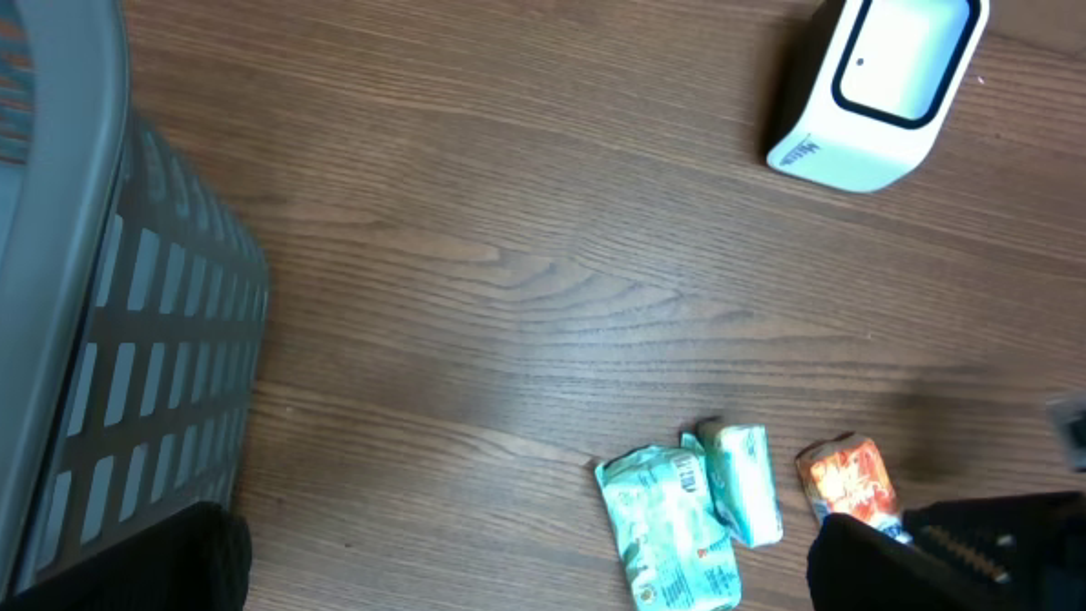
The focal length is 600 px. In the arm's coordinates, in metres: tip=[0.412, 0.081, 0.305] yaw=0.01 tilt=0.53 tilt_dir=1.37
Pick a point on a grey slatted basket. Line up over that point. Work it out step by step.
Grey slatted basket: at (88, 349)
Spot straight below the gripper: (468, 406)
Error right in the picture ≈ -0.110 m
Error up in the picture ≈ 0.032 m
Picture right, in the arm's axes = (cos(yaw), sin(yaw)) = (cos(0.01), sin(0.01)) = (1.000, 0.010)
Picture up, in the arm's axes = (-sin(yaw), cos(yaw)) = (-0.010, 1.000)
Move = error right · picture right + error up · picture up = -0.110 · (1.000, 0.010) + 0.032 · (-0.010, 1.000) = (-0.110, 0.031) m
New position = tip + move = (0.412, 0.081) + (-0.110, 0.031) = (0.302, 0.112) m
Length of the move = √((-0.110)² + 0.031²) = 0.114 m
Already lined up (within 0.02 m)? 0.114 ≥ 0.02, so no
